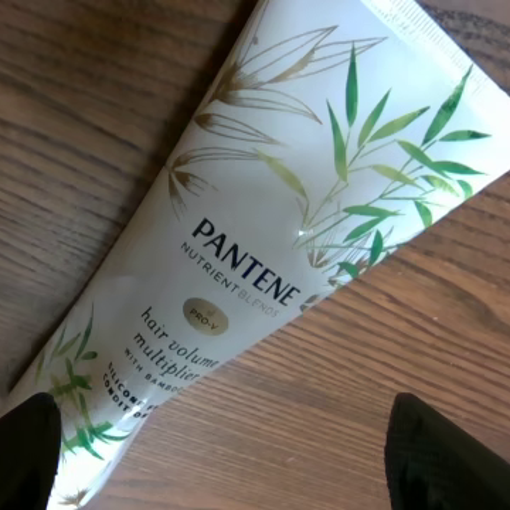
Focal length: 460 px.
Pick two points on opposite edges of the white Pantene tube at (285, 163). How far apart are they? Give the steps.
Actual span ~ 15.5 cm
Endpoints: (39, 356), (447, 38)
Span in the image = sqrt((447 - 39)**2 + (356 - 38)**2) = 517 px
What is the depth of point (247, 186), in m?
0.108
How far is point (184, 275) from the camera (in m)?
0.115
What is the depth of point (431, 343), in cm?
17.1
